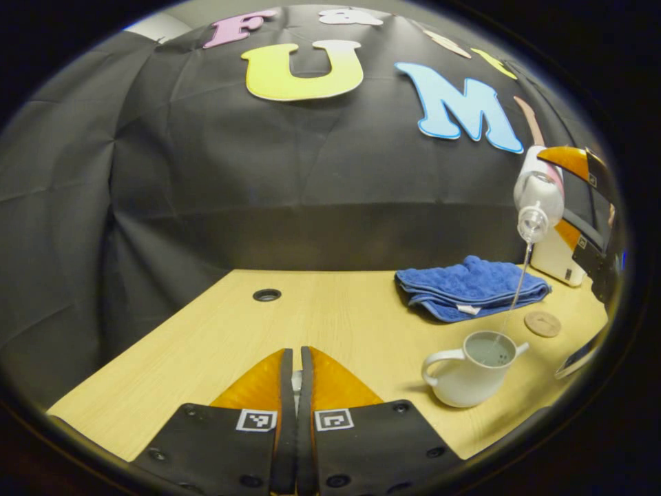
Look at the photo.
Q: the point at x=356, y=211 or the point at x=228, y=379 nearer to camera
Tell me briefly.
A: The point at x=228, y=379, by the look of it.
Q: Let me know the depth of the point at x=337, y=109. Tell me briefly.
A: Depth: 44.2 cm.
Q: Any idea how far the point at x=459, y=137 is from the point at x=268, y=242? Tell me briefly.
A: Roughly 60.9 cm.
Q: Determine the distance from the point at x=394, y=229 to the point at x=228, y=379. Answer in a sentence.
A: They're about 47.9 cm apart.
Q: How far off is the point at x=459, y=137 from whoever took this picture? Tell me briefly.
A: 44.6 cm, roughly.
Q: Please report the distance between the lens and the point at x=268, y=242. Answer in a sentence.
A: The depth is 53.6 cm.
